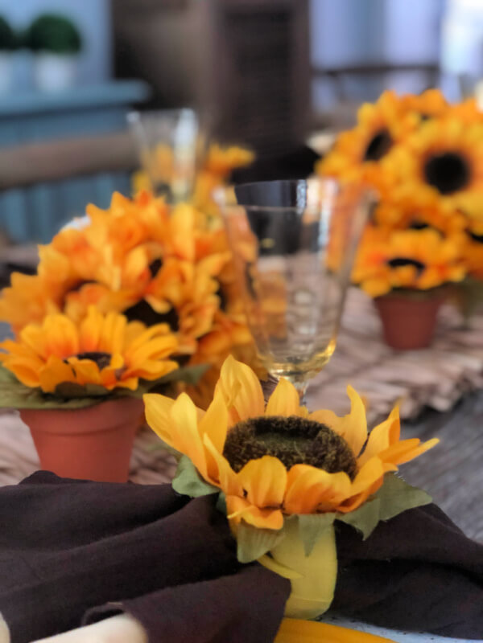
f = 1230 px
<question>So how far away from us is the clear glass goblet located at <295, 266> in this picture?</question>
<answer>0.65 meters</answer>
<question>How long is the green topiary ball located at <53, 35> at its longest point?</question>
<answer>0.11 meters</answer>
<question>The white planter pot located at <55, 71>: how wide?</question>
<answer>0.09 meters</answer>
<question>The sunflower napkin ring less wide than 0.05 meters? Reply YES or NO.</question>
<answer>NO</answer>
<question>Tell me the distance from the viewpoint to the green topiary ball located at <53, 35>.</question>
<answer>2.53 meters</answer>
<question>Which is the far one, the terracotta pot located at <86, 440> or the sunflower napkin ring?</question>
<answer>The terracotta pot</answer>
